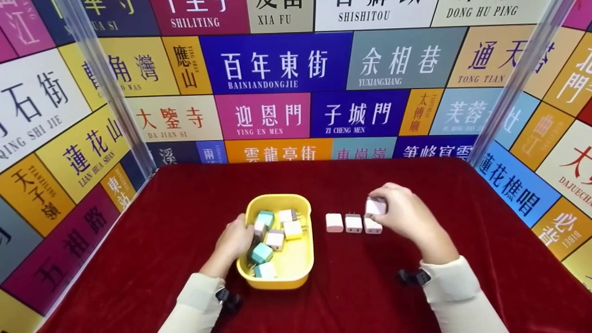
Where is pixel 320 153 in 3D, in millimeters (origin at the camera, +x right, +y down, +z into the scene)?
(110, -60, 886)

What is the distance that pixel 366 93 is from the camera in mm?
758

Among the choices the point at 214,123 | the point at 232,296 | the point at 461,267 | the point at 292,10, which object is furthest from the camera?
the point at 214,123

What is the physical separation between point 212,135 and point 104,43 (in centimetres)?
36.8

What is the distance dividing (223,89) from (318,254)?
1.795ft

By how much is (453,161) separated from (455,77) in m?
0.28

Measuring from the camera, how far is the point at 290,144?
867 mm

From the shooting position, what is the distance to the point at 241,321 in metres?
0.47

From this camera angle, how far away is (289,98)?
76.6cm

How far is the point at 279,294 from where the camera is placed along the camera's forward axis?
0.51 m

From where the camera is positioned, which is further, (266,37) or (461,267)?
(266,37)

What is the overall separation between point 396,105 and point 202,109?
0.62m

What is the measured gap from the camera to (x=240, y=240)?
1.694 ft

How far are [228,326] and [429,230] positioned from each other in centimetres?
40.6

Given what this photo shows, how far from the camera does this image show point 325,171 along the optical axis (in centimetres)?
81.7

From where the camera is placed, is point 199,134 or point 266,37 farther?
point 199,134

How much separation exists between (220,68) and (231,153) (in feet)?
0.98

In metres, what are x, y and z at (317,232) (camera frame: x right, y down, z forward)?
(0.071, 0.160, 0.631)

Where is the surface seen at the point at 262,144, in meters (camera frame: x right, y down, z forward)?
(-0.097, -0.092, 0.866)

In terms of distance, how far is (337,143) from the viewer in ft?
2.85

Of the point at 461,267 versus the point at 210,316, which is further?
the point at 210,316

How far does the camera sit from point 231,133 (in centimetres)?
84.1

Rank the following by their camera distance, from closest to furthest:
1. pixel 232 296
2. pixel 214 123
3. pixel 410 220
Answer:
pixel 410 220 < pixel 232 296 < pixel 214 123
